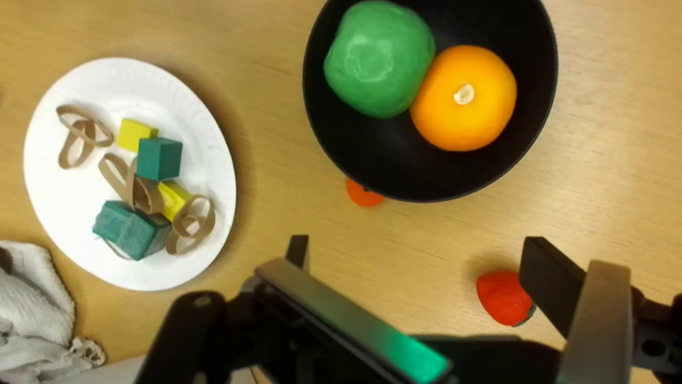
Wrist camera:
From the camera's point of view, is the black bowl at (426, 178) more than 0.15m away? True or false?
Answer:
true
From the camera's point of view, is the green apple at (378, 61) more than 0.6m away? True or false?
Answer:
false
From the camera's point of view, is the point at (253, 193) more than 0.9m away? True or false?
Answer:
false
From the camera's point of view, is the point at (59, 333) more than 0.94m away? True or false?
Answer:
false
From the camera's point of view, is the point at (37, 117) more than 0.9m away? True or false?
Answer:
false
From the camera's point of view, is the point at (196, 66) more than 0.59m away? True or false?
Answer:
false
